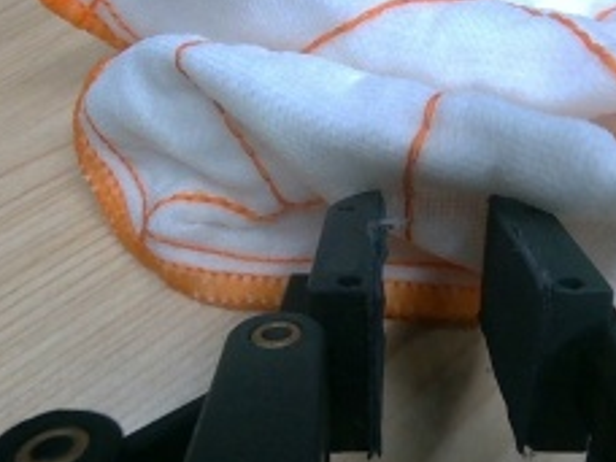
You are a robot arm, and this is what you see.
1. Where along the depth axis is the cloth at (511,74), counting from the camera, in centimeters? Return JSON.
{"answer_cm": 9}
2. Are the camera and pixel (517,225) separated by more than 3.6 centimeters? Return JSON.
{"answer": true}
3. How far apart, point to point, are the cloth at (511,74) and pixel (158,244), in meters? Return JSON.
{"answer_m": 0.08}
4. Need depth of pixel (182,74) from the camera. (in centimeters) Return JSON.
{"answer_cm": 9}
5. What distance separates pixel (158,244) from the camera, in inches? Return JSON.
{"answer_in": 5}
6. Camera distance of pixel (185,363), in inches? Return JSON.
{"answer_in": 5}
